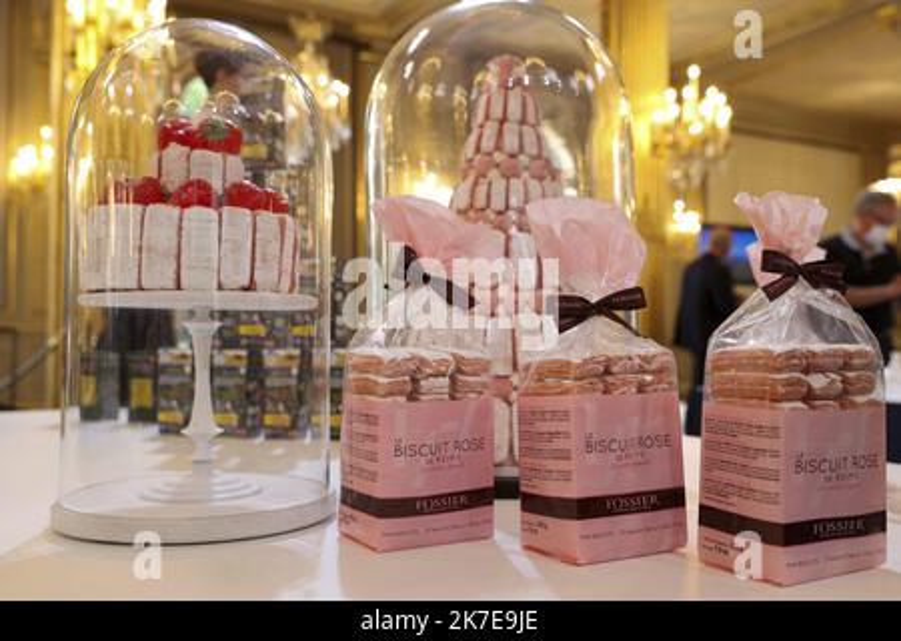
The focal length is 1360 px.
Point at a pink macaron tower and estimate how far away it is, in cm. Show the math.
Location: (503, 201)
Opposite edges: (503, 473), (507, 57)
Size in the image = √((507 − 503)² + (473 − 57)²) = 416 px
Physical size ≈ 35.4 cm
Depth = focal length × physical size / size in the image = 1360 × 35.4 / 416 = 115.7 cm
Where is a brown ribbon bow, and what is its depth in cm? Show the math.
Location: (597, 309)
Opposite edges: (557, 313), (645, 301)
Size in the image = √((645 − 557)² + (313 − 301)²) = 89 px
Physical size ≈ 5.8 cm
Depth = focal length × physical size / size in the image = 1360 × 5.8 / 89 = 88.6 cm
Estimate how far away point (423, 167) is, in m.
1.292
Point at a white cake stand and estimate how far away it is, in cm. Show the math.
Location: (203, 483)
Opposite edges: (183, 541), (219, 291)
Size in the image = √((219 − 183)² + (541 − 291)²) = 253 px
Physical size ≈ 18.2 cm
Depth = focal length × physical size / size in the image = 1360 × 18.2 / 253 = 97.8 cm
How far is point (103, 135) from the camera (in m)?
1.201
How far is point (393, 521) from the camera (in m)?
0.872
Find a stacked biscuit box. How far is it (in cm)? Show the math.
Location: (791, 417)
Opposite edges: (791, 197), (795, 581)
Size in the image = √((795 − 791)² + (581 − 197)²) = 384 px
Physical size ≈ 23.5 cm
Depth = focal length × physical size / size in the image = 1360 × 23.5 / 384 = 83.2 cm
